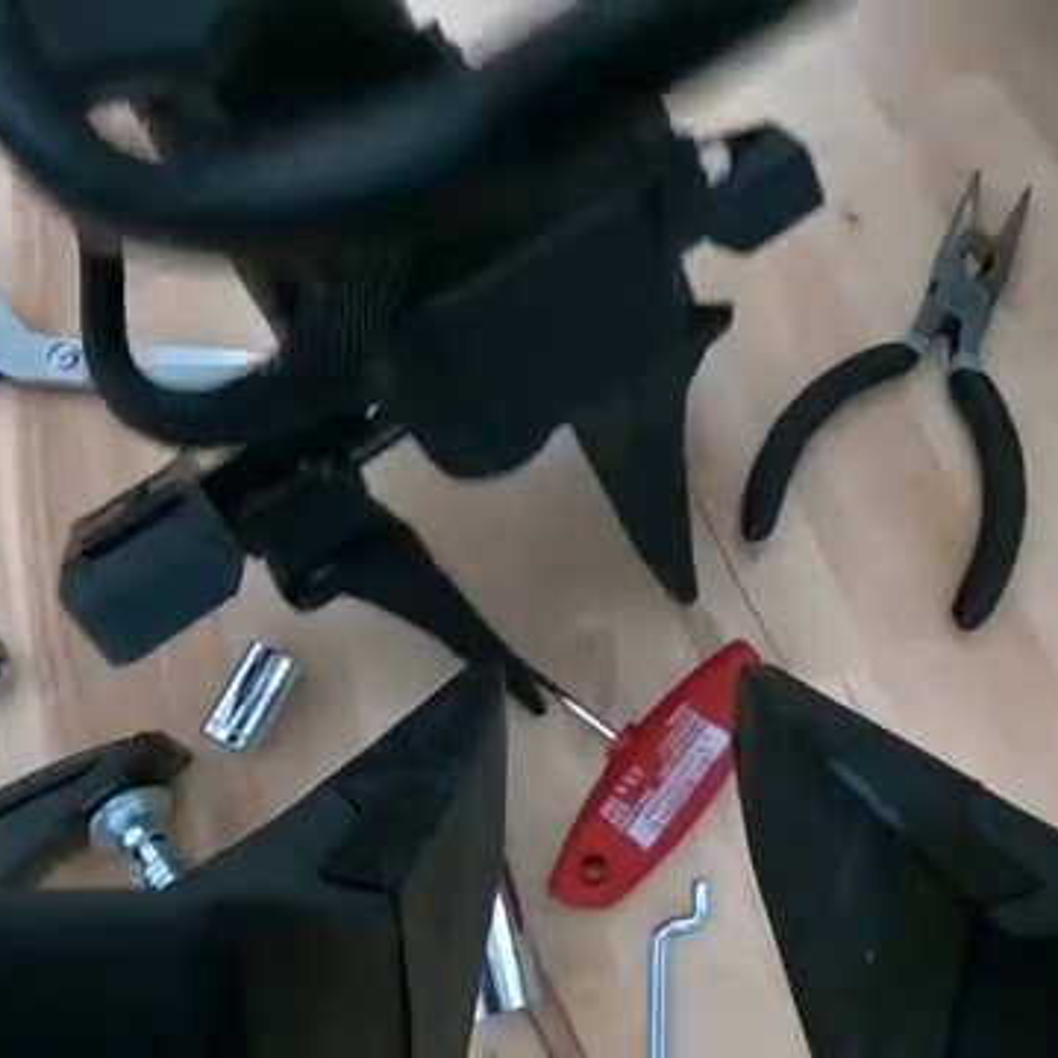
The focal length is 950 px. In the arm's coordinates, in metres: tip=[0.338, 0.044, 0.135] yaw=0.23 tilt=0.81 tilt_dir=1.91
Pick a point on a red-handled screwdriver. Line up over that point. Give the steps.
Red-handled screwdriver: pixel (668, 750)
Where the gripper would land: (636, 839)
Offset right in the picture: about 0.009 m
Offset up in the picture: about 0.021 m
Picture right, in the arm's axes = (cos(yaw), sin(yaw)) = (cos(0.23), sin(0.23)) = (0.974, 0.228)
Picture up, in the arm's axes = (-sin(yaw), cos(yaw)) = (-0.228, 0.974)
Move = offset right * picture right + offset up * picture up = 0.009 * (0.974, 0.228) + 0.021 * (-0.228, 0.974) = (0.004, 0.023) m
New position = tip + move = (0.338, 0.044) + (0.004, 0.023) = (0.342, 0.067) m
Length of the move = sqrt(0.004^2 + 0.023^2) = 0.023 m
Already lined up (within 0.02 m)? 0.023 >= 0.02, so no
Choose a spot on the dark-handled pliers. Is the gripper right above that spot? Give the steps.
Dark-handled pliers: pixel (977, 254)
Where the gripper would land: (636, 839)
Offset right in the picture: about 0.114 m
Offset up in the picture: about 0.178 m
Picture right, in the arm's axes = (cos(yaw), sin(yaw)) = (cos(0.23), sin(0.23)) = (0.974, 0.228)
Picture up, in the arm's axes = (-sin(yaw), cos(yaw)) = (-0.228, 0.974)
Move = offset right * picture right + offset up * picture up = 0.114 * (0.974, 0.228) + 0.178 * (-0.228, 0.974) = (0.070, 0.199) m
New position = tip + move = (0.338, 0.044) + (0.070, 0.199) = (0.408, 0.243) m
Length of the move = sqrt(0.070^2 + 0.199^2) = 0.211 m
Lined up (within 0.02 m)? 0.211 >= 0.02, so no
